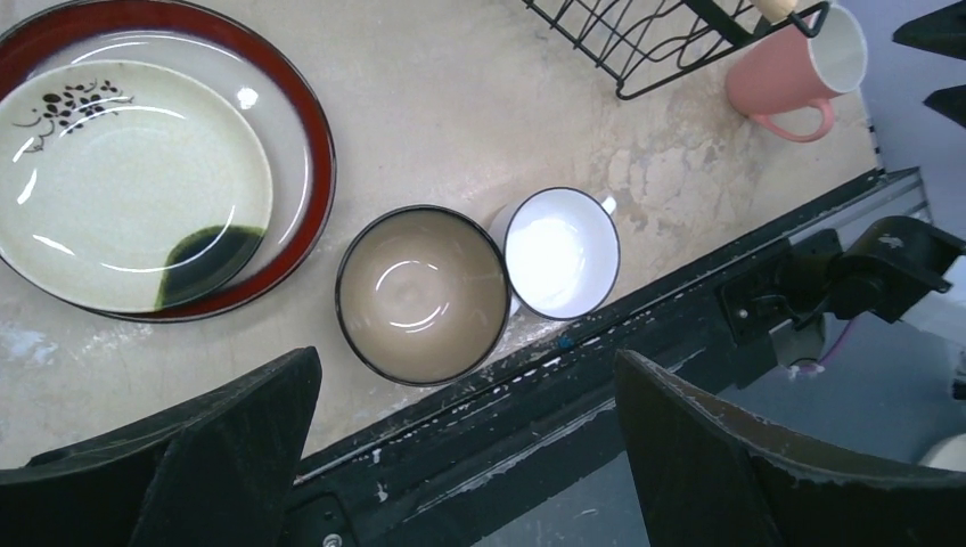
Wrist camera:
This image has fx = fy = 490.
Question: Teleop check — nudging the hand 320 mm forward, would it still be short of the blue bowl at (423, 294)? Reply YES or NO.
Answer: NO

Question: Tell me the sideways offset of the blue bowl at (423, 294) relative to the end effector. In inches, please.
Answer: left: 1.8 in

